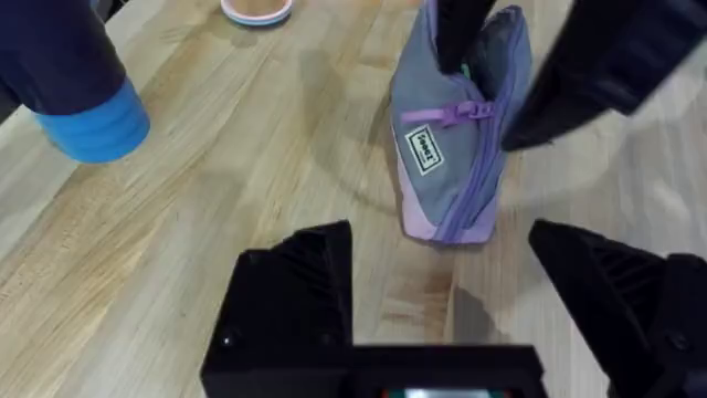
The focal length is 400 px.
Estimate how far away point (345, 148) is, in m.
0.367
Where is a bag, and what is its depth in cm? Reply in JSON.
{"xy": [455, 110], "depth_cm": 29.4}
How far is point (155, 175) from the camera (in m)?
0.337
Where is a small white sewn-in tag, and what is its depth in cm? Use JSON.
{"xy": [428, 156], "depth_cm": 30.9}
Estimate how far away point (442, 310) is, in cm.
29.7
